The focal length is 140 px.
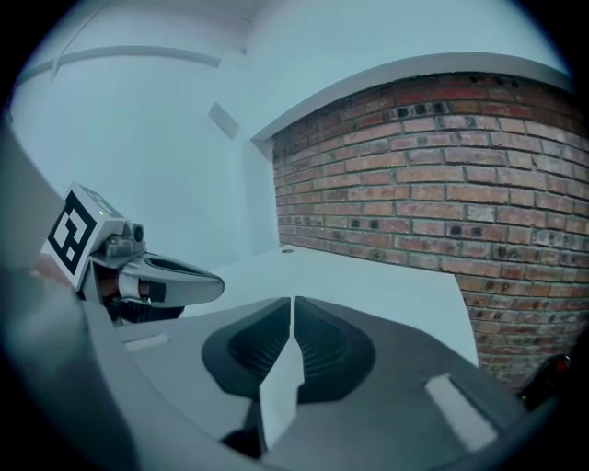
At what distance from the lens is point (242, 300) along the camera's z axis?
34.9 centimetres

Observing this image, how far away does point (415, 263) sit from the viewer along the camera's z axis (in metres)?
0.400

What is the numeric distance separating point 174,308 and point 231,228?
2.487 ft

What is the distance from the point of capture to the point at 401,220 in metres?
0.419

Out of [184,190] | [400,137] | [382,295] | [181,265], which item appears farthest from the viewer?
[184,190]

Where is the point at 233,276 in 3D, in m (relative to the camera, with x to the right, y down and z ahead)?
(-0.231, 0.160, 0.487)

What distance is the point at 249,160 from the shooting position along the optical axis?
73.6 cm

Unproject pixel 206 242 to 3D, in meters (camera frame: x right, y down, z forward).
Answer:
(-0.510, 0.049, 0.729)

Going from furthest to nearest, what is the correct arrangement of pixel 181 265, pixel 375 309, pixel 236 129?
pixel 236 129 > pixel 375 309 > pixel 181 265

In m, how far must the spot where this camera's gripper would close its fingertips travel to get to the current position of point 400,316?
0.294

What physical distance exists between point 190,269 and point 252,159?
2.582 ft

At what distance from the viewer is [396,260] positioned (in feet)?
1.477

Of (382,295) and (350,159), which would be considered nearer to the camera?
(382,295)

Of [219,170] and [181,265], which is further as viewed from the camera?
[219,170]

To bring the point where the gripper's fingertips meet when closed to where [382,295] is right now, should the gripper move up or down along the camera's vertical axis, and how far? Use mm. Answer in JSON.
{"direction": "down", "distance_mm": 109}

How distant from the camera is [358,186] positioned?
507 mm

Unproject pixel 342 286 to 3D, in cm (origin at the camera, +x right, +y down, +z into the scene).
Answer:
(14.2, 15.5, 38.3)

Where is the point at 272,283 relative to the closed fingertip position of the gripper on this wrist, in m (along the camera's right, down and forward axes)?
(-0.063, 0.109, 0.327)

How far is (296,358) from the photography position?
0.183 metres

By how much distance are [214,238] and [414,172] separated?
0.989 m

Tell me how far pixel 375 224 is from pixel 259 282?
0.472m

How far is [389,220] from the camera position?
1.471ft

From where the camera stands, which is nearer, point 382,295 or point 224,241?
point 382,295

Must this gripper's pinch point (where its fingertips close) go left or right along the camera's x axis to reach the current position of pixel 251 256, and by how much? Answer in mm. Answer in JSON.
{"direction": "left", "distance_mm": 247}

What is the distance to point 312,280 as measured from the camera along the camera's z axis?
17.27 inches

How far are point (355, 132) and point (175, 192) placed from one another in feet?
2.979

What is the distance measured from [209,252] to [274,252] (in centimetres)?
39.7
